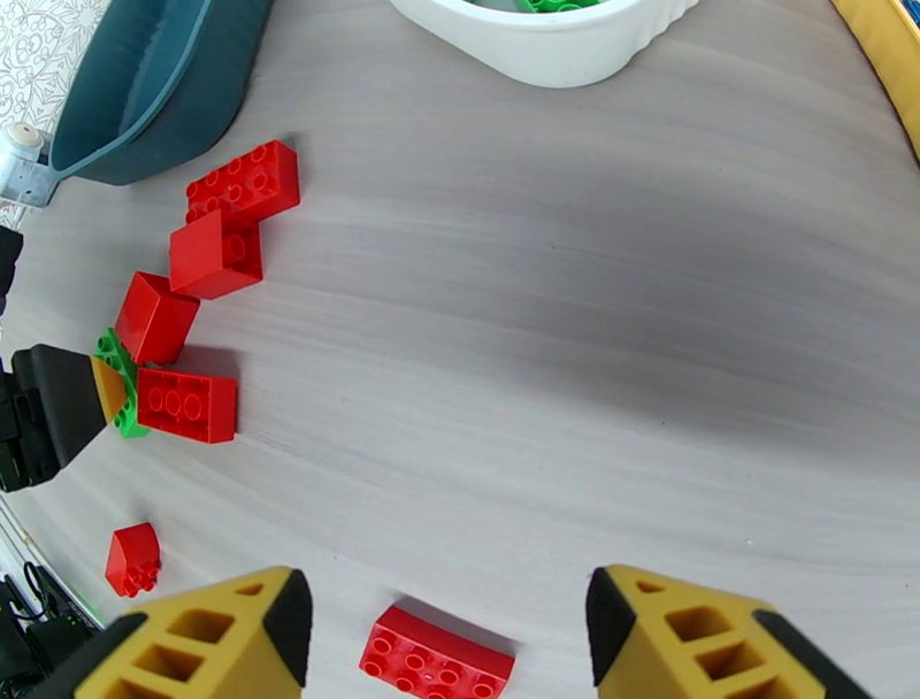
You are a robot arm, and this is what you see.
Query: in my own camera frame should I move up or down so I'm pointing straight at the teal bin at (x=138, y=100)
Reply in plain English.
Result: Go up.
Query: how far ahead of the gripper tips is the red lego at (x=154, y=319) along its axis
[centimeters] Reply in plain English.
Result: Estimated 13.9 cm.
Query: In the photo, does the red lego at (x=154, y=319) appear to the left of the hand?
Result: Yes.
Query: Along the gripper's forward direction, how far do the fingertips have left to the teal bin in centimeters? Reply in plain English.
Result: 27.4 cm along the approach axis.
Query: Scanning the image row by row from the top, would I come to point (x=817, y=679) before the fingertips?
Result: No.
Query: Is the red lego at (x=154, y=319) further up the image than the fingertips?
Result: Yes.
